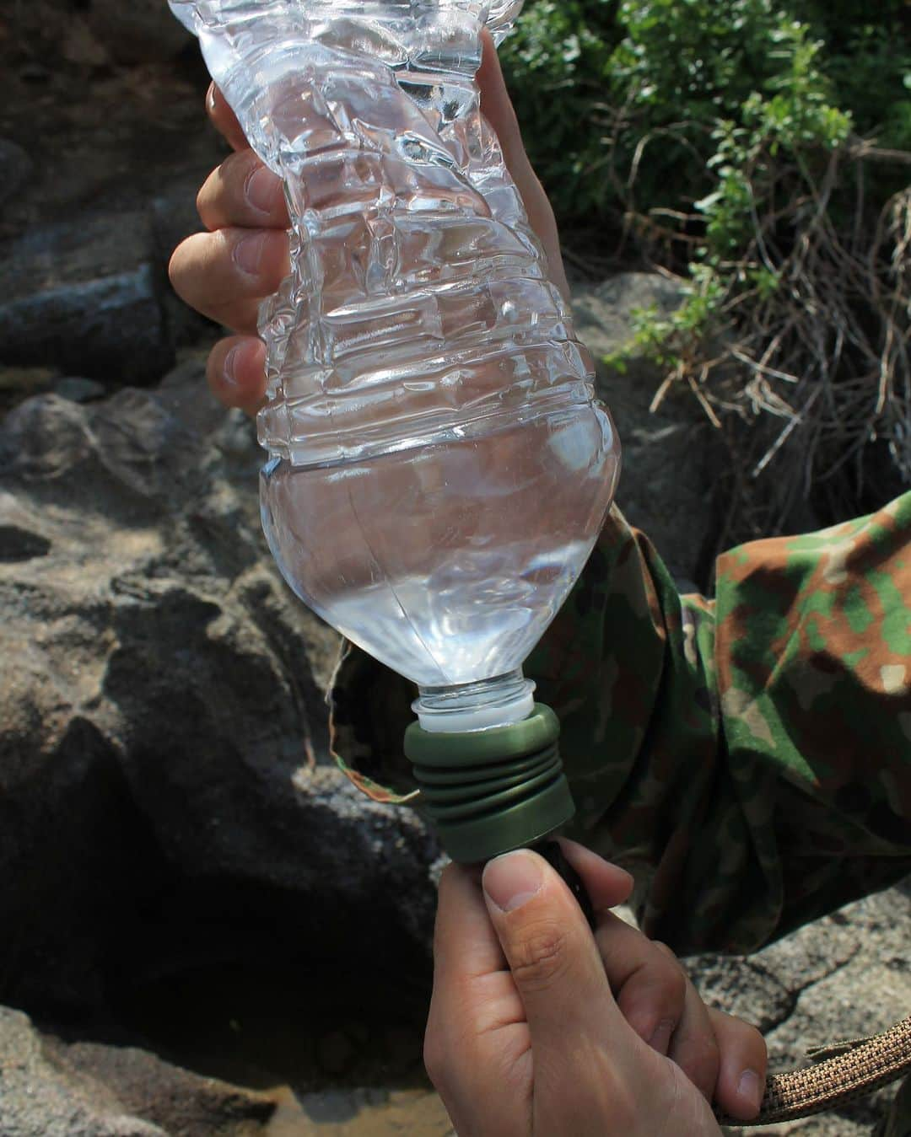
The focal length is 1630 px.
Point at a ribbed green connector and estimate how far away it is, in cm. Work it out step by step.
Pixel: (492, 785)
Endpoints: (421, 789), (564, 780)
Size in the image = √((564 − 421)² + (789 − 780)²) = 143 px
Actual size ≈ 3.7 cm
Distance = focal length × actual size ÷ size in the image = 1630 × 3.7 ÷ 143 = 42.2 cm
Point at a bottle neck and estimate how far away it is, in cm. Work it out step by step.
Pixel: (476, 704)
Endpoints: (415, 713), (531, 694)
Size in the image = √((531 − 415)² + (713 − 694)²) = 118 px
Actual size ≈ 3.1 cm
Distance = focal length × actual size ÷ size in the image = 1630 × 3.1 ÷ 118 = 42.8 cm
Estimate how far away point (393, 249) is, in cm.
47.8
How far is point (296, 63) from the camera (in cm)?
49.5
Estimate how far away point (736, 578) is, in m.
0.605
